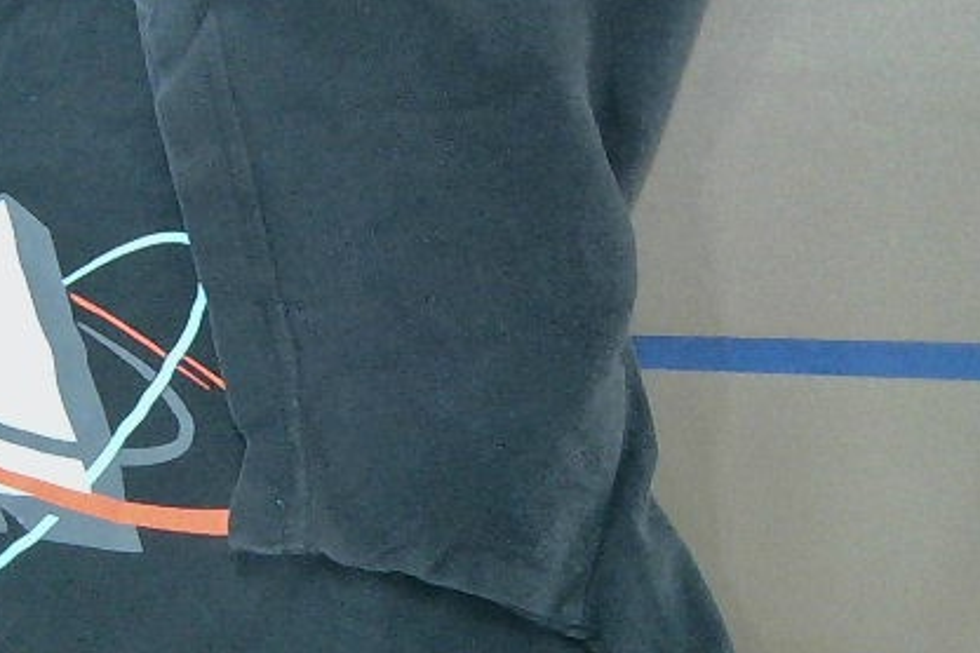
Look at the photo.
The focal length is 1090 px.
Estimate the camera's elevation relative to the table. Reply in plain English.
The camera is at 12.6 in.
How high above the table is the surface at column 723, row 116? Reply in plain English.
Its height is 0.0 in.
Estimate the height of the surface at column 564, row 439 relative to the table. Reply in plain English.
Its height is 0.7 in.
